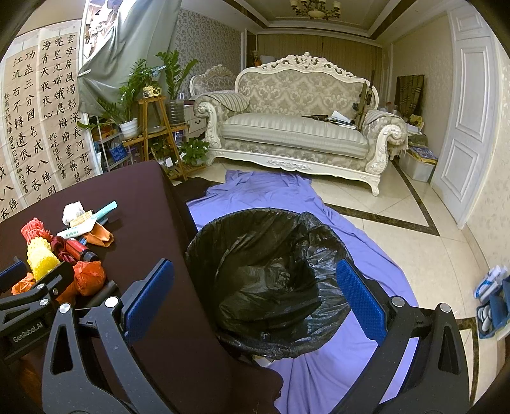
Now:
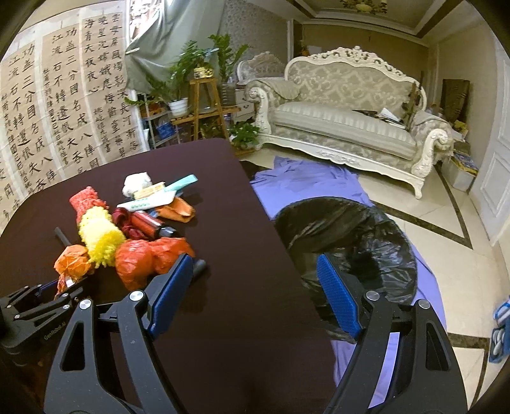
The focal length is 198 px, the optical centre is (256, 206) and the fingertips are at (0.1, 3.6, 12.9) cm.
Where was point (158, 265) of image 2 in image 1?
[79, 286]
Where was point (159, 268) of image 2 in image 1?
[80, 289]
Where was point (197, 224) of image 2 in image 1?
[115, 248]
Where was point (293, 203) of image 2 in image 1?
[216, 219]
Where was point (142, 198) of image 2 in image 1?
[74, 227]
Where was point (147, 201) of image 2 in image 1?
[76, 229]
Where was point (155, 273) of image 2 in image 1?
[78, 293]
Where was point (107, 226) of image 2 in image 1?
[45, 254]
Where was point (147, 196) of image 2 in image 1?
[78, 224]
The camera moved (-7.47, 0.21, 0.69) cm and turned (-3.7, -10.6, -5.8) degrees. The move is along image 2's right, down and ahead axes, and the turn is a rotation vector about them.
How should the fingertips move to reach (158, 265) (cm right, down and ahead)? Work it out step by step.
Match in image 1: (79, 286)
Lens distortion: too large to triangulate
Depth ≈ 15.6 cm
Right of the camera ≈ -8.8 cm
Down from the camera ≈ 5.3 cm
Offset = (right, down, depth) − fingertips = (-8.8, 5.3, 15.6) − (0.1, 3.6, 12.9) = (-8.9, 1.7, 2.7) cm
Would the fingertips close on that exact spot? no
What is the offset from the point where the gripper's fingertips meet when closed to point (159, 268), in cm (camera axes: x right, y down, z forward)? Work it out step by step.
Match in image 1: (80, 289)
Lens distortion: too large to triangulate
Depth ≈ 15.6 cm
Right of the camera ≈ -8.7 cm
Down from the camera ≈ 5.6 cm
Offset = (right, down, depth) − fingertips = (-8.7, 5.6, 15.6) − (0.1, 3.6, 12.9) = (-8.8, 2.0, 2.7) cm
Would the fingertips close on that exact spot? no
